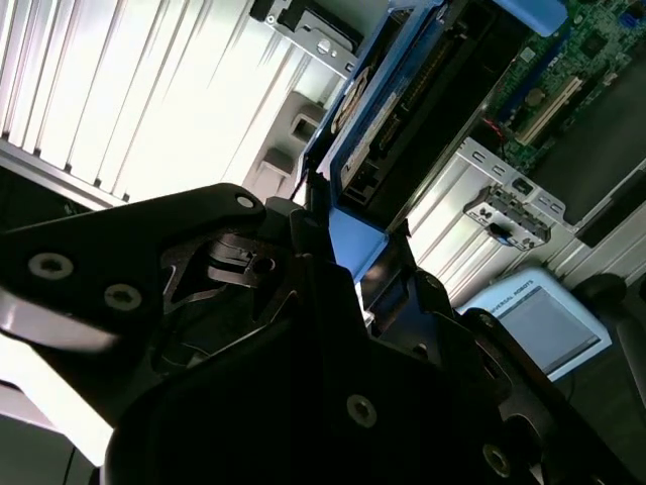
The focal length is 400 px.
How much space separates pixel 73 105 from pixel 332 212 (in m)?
0.48

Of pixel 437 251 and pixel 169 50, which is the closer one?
pixel 169 50

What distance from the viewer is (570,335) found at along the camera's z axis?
61.2 centimetres

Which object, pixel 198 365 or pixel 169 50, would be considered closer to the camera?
pixel 198 365

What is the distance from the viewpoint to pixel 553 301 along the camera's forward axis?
1.887 ft

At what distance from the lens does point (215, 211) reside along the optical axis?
0.10 meters

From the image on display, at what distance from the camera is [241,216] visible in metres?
0.10

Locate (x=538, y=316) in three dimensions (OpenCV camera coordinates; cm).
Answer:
(32.3, 11.3, 59.0)

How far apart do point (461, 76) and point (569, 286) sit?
59.6 cm

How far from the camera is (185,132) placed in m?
0.50

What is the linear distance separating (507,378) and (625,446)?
2.81 m

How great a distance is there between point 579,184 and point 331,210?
365 mm

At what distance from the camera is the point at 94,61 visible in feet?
1.50

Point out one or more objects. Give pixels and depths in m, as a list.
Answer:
- disk [404, 112]: 0.128 m

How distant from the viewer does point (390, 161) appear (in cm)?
13.4

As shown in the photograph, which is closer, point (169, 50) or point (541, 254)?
point (169, 50)

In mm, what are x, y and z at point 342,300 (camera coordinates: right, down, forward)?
(5, 13, 87)

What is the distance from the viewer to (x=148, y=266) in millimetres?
75
